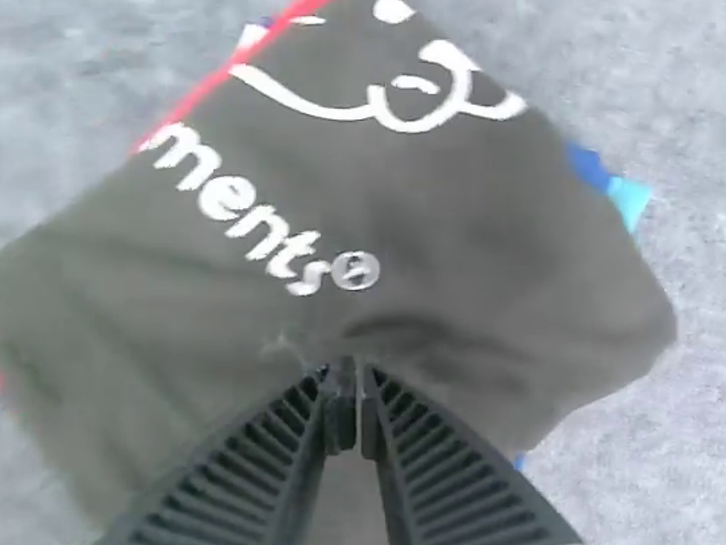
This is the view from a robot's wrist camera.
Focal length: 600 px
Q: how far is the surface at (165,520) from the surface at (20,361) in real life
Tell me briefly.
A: They're about 10.9 cm apart.
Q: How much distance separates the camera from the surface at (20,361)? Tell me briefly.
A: It's roughly 17.1 cm from the lens.
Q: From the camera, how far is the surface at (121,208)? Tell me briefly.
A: Its depth is about 17.8 cm.
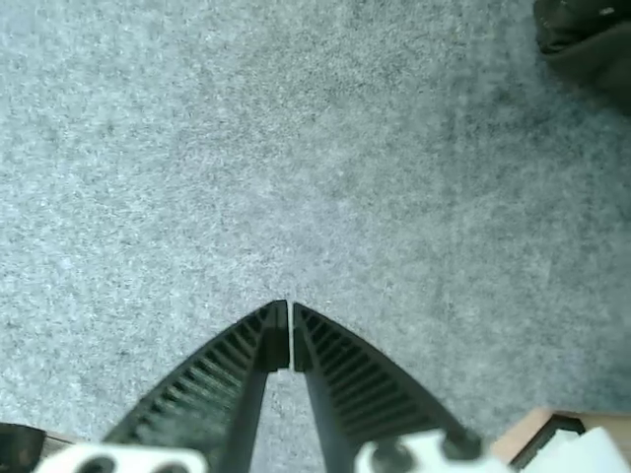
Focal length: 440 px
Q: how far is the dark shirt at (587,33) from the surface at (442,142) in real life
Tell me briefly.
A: They're about 7.9 cm apart.
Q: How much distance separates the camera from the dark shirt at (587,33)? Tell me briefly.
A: It's roughly 19.5 cm from the lens.
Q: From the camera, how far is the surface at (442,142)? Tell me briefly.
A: Its depth is about 24.4 cm.
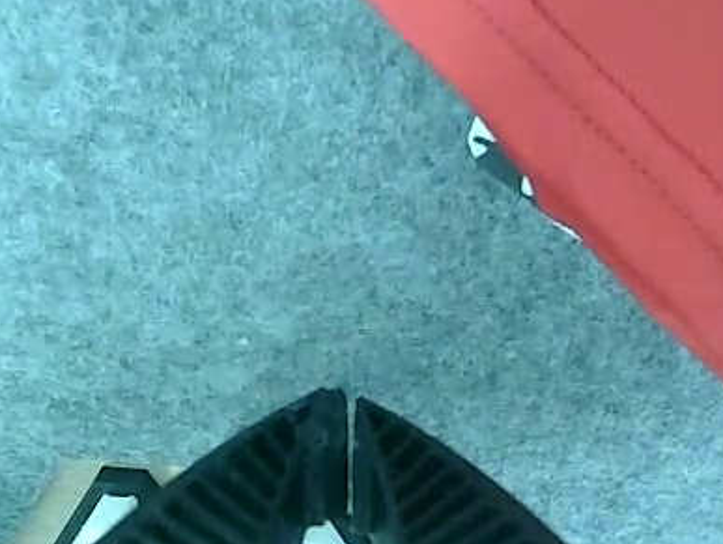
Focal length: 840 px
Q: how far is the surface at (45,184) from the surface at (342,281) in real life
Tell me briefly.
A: They're about 7.6 cm apart.
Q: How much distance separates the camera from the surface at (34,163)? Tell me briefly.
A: It's roughly 20.9 cm from the lens.
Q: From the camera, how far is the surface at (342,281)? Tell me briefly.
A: Its depth is about 21.7 cm.
